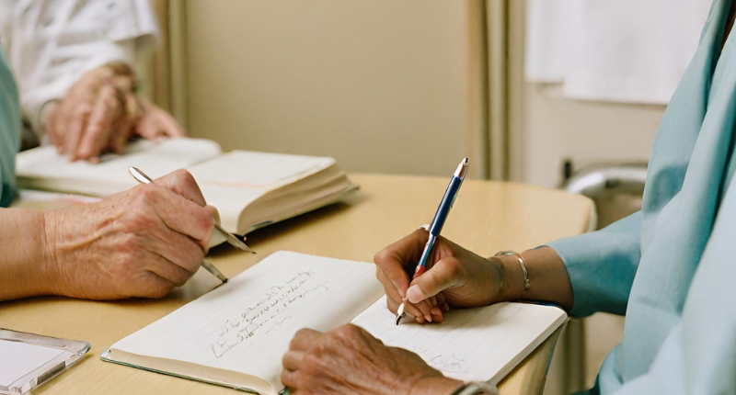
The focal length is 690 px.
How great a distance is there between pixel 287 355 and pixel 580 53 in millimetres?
1033

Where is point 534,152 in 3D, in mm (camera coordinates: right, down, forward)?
(377, -103, 1558)

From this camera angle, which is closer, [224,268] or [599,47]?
[224,268]

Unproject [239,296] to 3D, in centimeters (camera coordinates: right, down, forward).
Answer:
(-11, 9, 60)

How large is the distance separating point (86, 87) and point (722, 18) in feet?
3.10

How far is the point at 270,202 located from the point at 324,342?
1.24 ft

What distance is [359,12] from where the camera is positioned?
1698 millimetres

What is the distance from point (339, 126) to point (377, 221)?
1.00 meters

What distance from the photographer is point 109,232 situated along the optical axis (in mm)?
622

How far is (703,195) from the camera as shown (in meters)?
0.46

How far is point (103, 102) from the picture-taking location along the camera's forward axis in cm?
109

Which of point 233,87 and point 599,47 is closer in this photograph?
point 599,47

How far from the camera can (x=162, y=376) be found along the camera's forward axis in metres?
0.49

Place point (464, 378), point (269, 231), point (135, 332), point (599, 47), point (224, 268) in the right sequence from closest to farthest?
point (464, 378) → point (135, 332) → point (224, 268) → point (269, 231) → point (599, 47)

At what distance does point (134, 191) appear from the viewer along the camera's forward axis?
641 millimetres

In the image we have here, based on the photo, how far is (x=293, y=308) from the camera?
56cm

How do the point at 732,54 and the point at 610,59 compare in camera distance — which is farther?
the point at 610,59

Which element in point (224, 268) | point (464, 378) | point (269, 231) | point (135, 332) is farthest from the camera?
point (269, 231)

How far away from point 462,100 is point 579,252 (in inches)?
40.3

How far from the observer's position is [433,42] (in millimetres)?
1634

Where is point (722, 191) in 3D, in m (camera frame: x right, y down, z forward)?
(0.24, 0.00, 0.46)

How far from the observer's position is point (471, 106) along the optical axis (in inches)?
62.6

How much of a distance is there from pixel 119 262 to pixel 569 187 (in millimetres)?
1098
